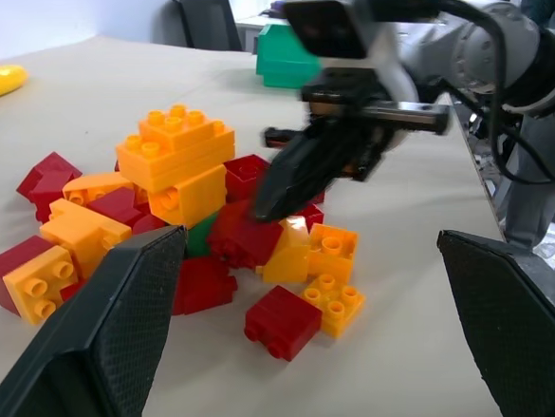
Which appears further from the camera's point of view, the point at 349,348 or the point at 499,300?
the point at 349,348

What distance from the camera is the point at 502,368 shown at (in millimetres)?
71

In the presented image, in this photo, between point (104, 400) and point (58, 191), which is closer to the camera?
point (104, 400)

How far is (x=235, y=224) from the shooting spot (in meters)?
0.211

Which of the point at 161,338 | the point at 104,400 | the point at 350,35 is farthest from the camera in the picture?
the point at 350,35

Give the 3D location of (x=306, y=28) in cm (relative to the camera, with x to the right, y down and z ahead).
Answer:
(1.5, -9.1, 19.1)

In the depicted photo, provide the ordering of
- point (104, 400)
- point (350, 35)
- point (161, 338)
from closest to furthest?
point (104, 400), point (161, 338), point (350, 35)

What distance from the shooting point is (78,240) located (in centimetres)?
20.7

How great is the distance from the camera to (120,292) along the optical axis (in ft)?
0.214

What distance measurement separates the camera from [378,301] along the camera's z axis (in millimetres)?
232

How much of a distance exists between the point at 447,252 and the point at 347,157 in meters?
0.126

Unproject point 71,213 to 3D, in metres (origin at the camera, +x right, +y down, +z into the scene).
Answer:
(-0.125, 0.003, 0.228)

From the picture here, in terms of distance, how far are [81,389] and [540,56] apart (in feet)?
1.080

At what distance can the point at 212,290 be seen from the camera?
0.688 ft

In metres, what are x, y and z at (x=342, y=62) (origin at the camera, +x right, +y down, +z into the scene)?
(0.037, -0.082, 0.211)

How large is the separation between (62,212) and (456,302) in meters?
0.225

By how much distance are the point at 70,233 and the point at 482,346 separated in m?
0.210

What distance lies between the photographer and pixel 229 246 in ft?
0.680

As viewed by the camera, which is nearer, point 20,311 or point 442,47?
point 20,311

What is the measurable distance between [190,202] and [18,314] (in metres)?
0.111

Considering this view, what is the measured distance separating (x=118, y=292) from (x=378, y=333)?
0.586 feet

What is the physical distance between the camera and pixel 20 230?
26.8 centimetres

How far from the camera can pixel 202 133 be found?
0.675 feet
